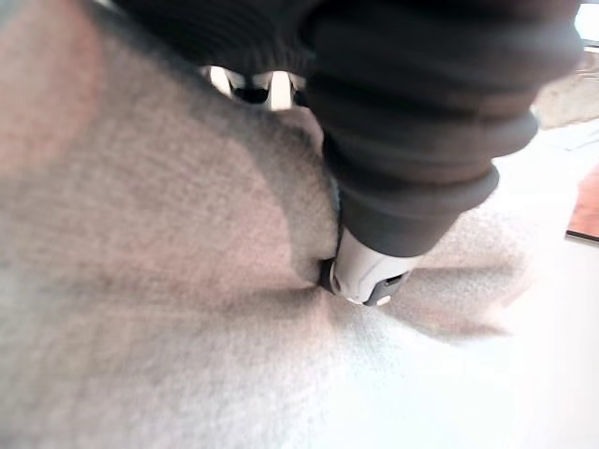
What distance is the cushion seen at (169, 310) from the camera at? 3.0 inches
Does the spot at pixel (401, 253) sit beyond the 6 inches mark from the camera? Nope
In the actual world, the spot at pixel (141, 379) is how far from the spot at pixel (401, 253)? 2.9 inches
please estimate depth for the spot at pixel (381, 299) 3.7 inches
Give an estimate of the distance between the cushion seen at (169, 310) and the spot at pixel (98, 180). 1.4 inches
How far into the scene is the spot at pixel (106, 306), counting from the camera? 2.7 inches
